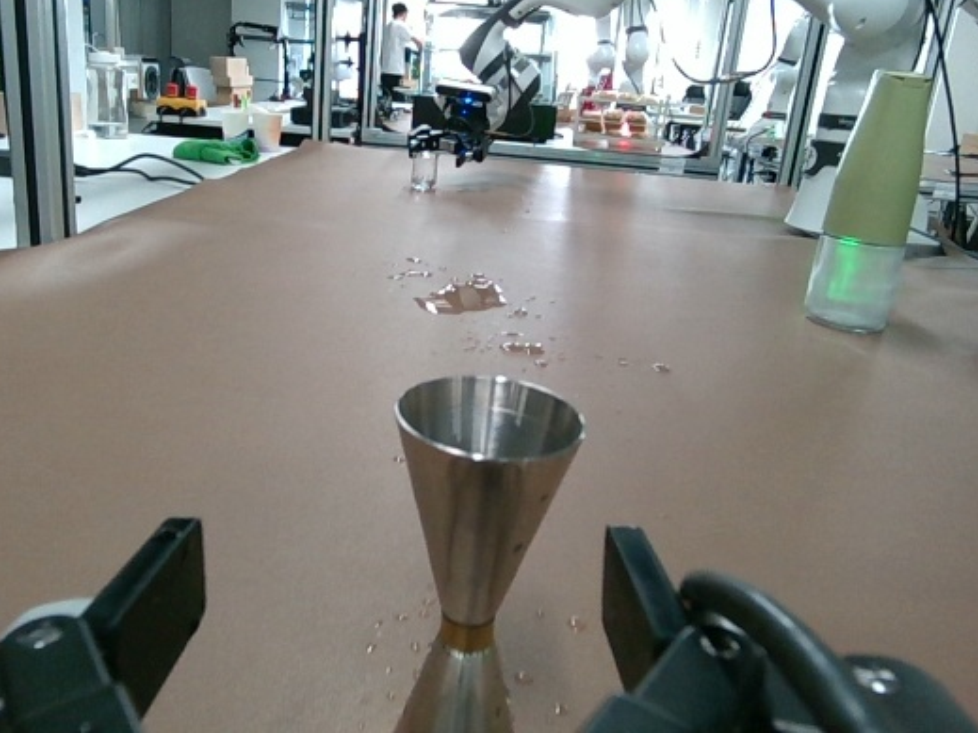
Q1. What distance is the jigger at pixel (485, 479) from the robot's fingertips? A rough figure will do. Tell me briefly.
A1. Looks like 3 cm.

